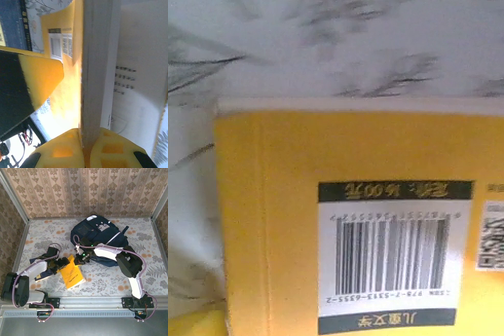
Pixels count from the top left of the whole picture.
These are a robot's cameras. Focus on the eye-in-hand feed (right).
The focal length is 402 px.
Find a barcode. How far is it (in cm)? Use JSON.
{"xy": [387, 256], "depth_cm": 9.4}
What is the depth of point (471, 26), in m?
0.100
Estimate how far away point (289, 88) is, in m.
0.087
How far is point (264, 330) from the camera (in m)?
0.093
